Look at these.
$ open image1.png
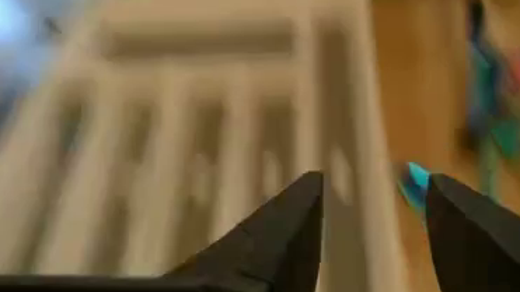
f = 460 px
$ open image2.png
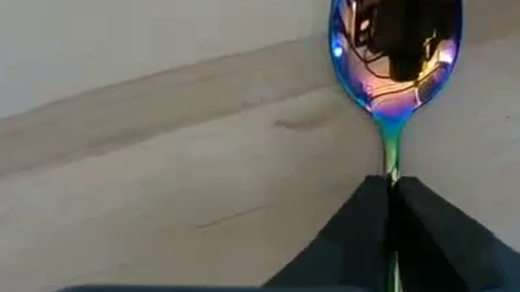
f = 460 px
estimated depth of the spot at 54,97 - 11.9 centimeters
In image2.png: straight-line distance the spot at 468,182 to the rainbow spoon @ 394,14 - 4.4 centimeters
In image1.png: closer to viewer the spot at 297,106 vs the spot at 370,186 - the spot at 370,186
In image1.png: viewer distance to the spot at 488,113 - 39.6 centimeters
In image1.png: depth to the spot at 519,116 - 39.2 centimeters
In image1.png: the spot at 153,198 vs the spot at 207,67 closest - the spot at 153,198
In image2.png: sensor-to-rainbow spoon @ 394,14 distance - 9.7 centimeters
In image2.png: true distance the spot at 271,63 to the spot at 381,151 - 3.5 centimeters
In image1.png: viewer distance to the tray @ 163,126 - 42.7 centimeters
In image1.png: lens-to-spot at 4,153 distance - 39.3 centimeters
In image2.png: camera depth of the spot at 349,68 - 10.1 centimeters
